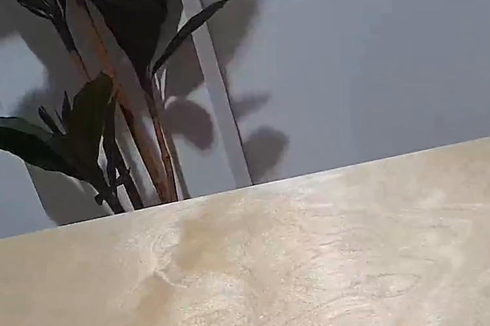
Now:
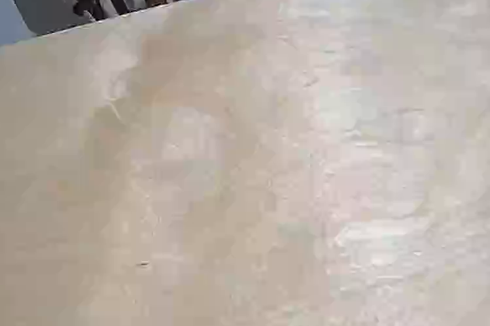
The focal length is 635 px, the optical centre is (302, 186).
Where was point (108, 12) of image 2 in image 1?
[129, 201]
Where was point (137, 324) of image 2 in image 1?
out of view
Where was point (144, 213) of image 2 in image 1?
out of view
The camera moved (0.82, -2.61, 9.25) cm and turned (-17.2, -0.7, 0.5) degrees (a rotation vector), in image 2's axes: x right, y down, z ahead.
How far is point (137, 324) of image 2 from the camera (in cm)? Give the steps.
Same point in image 1: out of view, so can't triangulate
Depth by eye ~ 19.9 cm
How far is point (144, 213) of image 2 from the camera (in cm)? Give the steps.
Same point in image 1: out of view, so can't triangulate
Depth by eye ~ 24.0 cm
